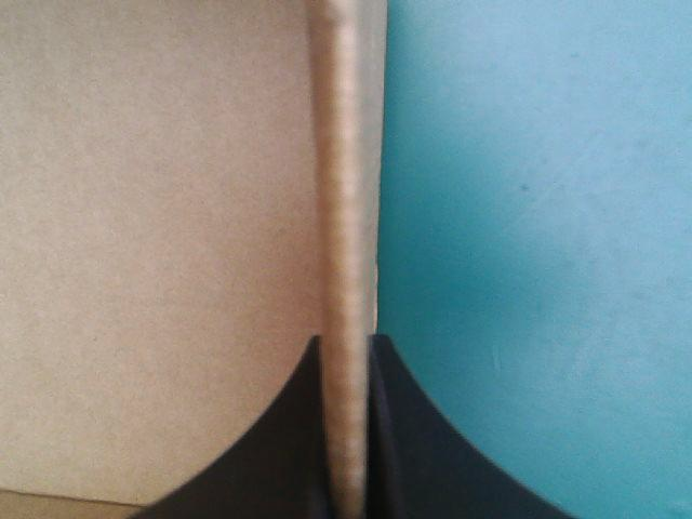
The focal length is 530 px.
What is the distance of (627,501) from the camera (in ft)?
0.579

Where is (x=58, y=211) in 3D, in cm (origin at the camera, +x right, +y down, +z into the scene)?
(-9.0, -0.7, 17.0)

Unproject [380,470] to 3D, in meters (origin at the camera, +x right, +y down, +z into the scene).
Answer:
(0.005, 0.033, 0.075)

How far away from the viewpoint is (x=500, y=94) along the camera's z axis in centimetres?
16.2

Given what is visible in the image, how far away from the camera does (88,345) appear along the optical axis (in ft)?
0.588

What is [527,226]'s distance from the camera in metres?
0.168

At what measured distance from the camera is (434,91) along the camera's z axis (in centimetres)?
16.6

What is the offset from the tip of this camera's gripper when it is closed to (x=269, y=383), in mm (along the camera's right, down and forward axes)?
(-25, 16, 50)

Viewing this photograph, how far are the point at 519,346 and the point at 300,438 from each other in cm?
11.6

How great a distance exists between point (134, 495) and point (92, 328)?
0.210 ft

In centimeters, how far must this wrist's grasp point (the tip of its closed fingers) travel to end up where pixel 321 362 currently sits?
2.2

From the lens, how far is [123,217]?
6.60 inches

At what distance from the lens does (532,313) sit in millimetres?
172

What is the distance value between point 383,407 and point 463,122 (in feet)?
0.344

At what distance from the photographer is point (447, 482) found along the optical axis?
0.067 metres

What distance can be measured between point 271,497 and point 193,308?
117 mm

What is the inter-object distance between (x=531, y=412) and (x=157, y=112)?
0.152m

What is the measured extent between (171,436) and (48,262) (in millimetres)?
71

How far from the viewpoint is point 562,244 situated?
0.167 meters

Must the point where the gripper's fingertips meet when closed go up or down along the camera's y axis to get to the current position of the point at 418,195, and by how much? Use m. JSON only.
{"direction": "up", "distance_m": 0.045}

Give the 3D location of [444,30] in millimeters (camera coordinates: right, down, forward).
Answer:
(30, -61, 162)

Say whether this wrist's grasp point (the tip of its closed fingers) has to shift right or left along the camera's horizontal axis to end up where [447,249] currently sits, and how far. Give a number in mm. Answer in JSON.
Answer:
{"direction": "right", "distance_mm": 32}
